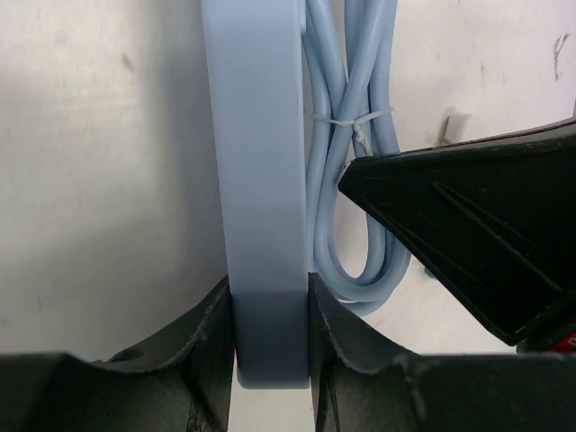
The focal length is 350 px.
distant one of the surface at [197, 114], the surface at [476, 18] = the surface at [476, 18]
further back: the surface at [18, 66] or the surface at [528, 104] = the surface at [528, 104]
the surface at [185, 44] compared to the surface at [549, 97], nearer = the surface at [185, 44]
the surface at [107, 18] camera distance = 10.3 cm
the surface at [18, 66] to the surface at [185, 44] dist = 4.9 cm
